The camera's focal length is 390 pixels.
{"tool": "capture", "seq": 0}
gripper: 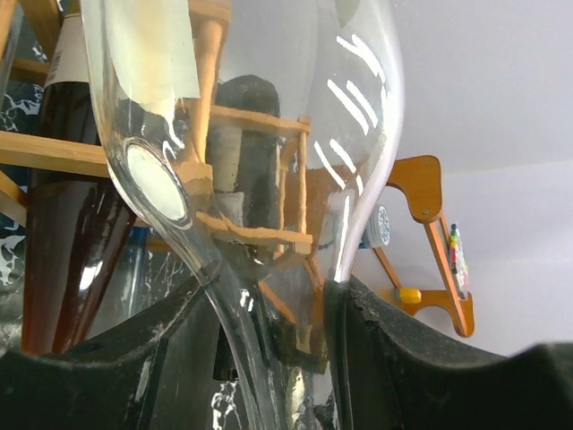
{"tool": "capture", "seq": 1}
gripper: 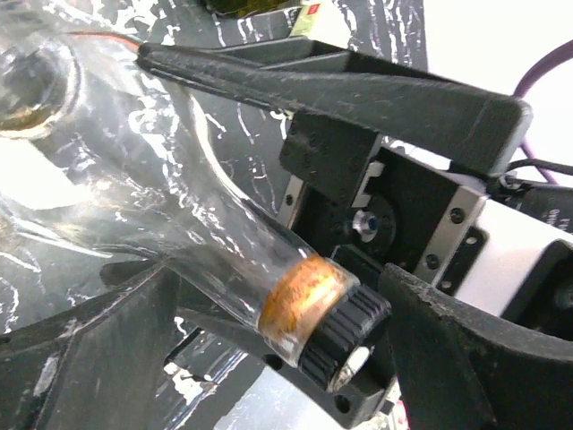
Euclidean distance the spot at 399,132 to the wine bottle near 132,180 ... 8.4 cm
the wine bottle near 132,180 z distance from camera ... 11.8 cm
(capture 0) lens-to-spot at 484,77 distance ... 69.5 cm
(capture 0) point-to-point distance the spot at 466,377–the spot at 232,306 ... 7.6 cm
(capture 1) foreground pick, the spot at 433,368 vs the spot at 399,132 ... The spot at 433,368
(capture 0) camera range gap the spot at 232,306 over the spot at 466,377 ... 6.7 cm
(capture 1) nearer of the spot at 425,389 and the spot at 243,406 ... The spot at 425,389
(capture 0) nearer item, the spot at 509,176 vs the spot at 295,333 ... The spot at 295,333
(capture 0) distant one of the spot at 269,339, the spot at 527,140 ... The spot at 527,140
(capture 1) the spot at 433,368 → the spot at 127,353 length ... 7.8 cm
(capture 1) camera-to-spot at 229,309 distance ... 13.0 cm
